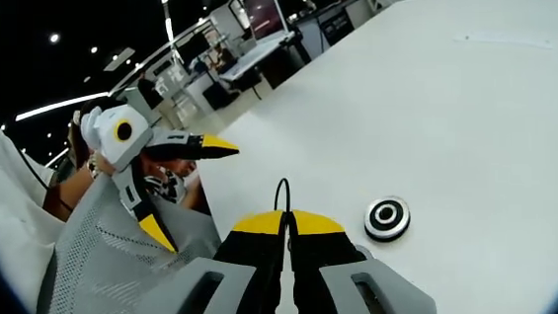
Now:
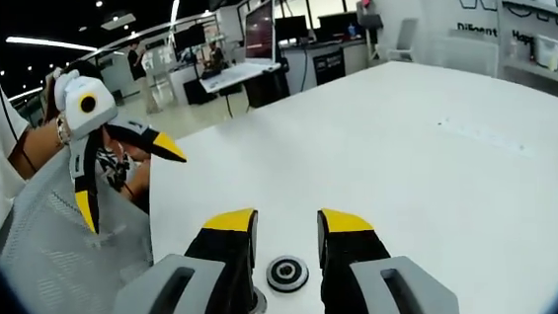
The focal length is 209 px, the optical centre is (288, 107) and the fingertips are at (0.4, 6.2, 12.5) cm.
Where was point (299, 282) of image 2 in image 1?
[402, 226]
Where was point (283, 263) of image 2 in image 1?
[382, 205]
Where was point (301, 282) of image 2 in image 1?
[403, 226]
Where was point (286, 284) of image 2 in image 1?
[388, 230]
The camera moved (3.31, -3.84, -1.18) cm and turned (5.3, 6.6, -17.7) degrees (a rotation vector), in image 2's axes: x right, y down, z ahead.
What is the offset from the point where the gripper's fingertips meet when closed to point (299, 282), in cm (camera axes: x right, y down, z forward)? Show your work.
Same point in image 1: (402, 226)
Lens distortion: too large to triangulate
Depth by eye ≈ 14.9 cm
Right of the camera ≈ 1.1 cm
Down from the camera ≈ 16.9 cm
Offset = (right, down, depth) − fingertips = (1.1, 16.9, 14.9) − (0.4, 6.2, 12.5) = (0.7, 10.7, 2.4) cm
Would closing now pinch that exact spot? no
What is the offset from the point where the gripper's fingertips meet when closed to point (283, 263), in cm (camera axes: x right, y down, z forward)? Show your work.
Same point in image 1: (382, 205)
Lens distortion: too large to triangulate
Depth by eye ≈ 17.3 cm
Right of the camera ≈ -0.4 cm
Down from the camera ≈ 16.1 cm
Offset = (right, down, depth) − fingertips = (-0.4, 16.1, 17.3) − (0.4, 6.2, 12.5) = (-0.8, 9.9, 4.8) cm
Would closing now pinch that exact spot? no
